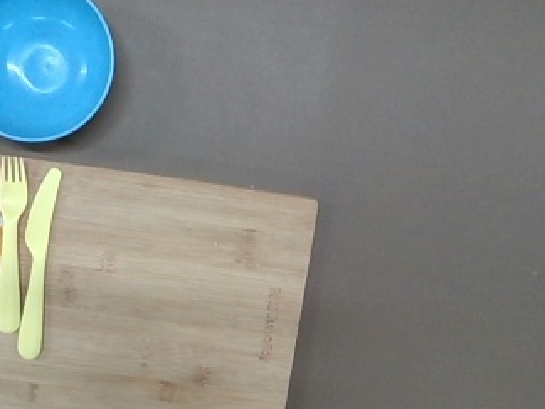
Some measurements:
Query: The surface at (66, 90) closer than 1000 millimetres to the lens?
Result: Yep.
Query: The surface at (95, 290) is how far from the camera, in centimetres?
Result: About 57.4 centimetres from the camera.
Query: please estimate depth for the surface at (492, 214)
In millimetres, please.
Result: It's about 631 millimetres away.
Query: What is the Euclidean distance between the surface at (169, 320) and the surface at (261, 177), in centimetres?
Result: That's roughly 15.5 centimetres.
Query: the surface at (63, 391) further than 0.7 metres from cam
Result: Nope.
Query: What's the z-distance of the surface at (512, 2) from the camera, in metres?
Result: Depth: 0.619 metres.
